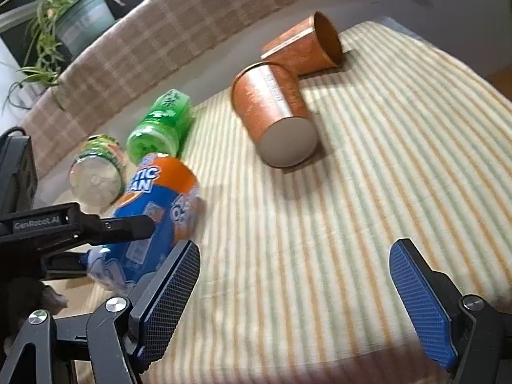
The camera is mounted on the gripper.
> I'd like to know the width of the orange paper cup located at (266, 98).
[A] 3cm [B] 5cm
[B] 5cm
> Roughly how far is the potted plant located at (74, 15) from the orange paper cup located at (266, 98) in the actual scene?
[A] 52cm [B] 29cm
[A] 52cm
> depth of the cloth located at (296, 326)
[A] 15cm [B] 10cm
[A] 15cm
